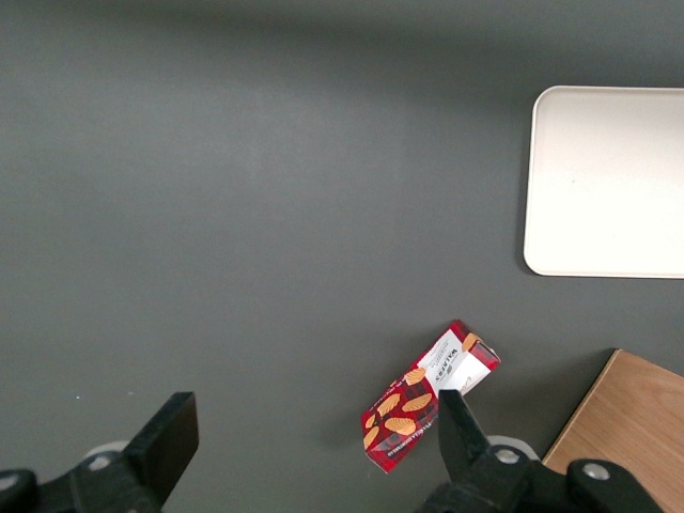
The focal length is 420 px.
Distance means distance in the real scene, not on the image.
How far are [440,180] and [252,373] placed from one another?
40.3 centimetres

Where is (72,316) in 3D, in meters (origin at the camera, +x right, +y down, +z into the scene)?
(-0.416, 0.084, 0.627)

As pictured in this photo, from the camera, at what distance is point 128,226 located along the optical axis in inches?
24.02

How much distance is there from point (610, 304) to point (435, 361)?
0.281 metres

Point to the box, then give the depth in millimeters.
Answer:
(430, 397), 548 millimeters

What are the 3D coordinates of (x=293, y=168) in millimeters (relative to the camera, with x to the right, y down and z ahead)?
(-75, -135, 597)

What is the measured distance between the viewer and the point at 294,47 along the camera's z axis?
0.578 meters

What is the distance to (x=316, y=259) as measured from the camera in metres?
0.612

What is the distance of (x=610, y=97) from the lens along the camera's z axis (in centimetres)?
57.7

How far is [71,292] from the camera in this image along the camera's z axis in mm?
623

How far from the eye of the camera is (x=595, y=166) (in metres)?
0.588

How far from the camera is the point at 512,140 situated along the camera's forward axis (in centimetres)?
58.7

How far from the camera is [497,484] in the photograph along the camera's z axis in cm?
9.3

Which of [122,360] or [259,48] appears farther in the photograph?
[122,360]

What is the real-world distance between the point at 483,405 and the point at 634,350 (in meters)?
0.240

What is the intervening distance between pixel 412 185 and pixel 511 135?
0.514 ft
